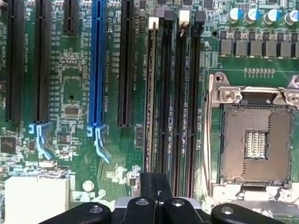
> In three-dimensional space, how far apart are the empty CPU socket seen at 257,134 and the point at 262,180?
3.4 centimetres
> Please report the distance between the lens and the point at 206,61.
20.9 centimetres
> How much distance separates the camera from the empty CPU socket seen at 257,134?
21.3 centimetres
> Tell me the distance from the camera to the point at 170,77.
20.8 centimetres
> Say the depth of the point at 182,203.
11.6 centimetres
> Which is farther from the spot the photo was taken from, the point at 142,209 or the point at 279,58?
the point at 279,58
